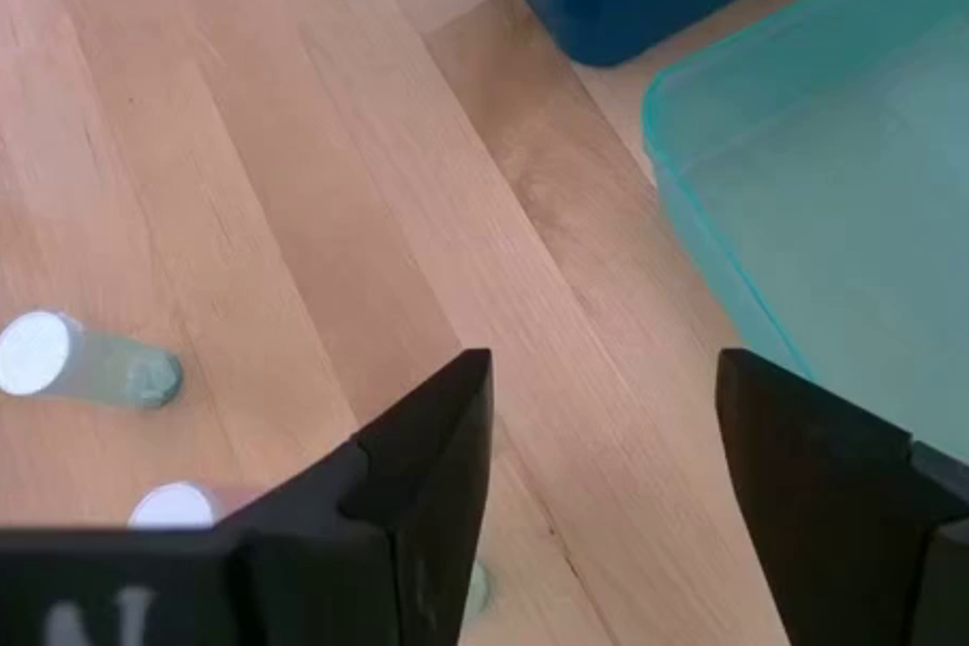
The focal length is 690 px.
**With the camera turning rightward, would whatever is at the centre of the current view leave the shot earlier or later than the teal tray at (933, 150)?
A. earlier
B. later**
A

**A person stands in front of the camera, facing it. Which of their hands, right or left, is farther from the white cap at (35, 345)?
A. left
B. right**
A

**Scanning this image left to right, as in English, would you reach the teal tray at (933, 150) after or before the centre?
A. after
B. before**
A

